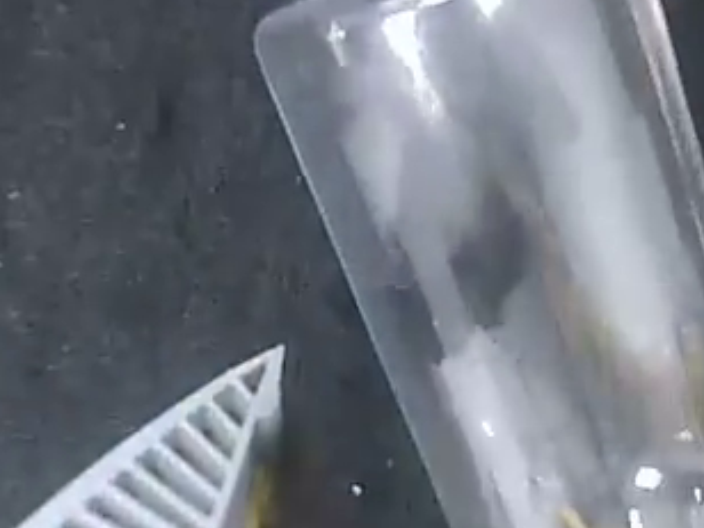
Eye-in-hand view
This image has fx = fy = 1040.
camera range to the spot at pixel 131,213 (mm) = 145
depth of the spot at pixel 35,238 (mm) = 146
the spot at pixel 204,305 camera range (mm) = 149
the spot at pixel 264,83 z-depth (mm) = 138
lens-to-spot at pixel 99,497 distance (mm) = 103
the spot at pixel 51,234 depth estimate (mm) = 146
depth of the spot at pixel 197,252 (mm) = 146
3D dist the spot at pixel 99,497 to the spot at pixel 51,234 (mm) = 53
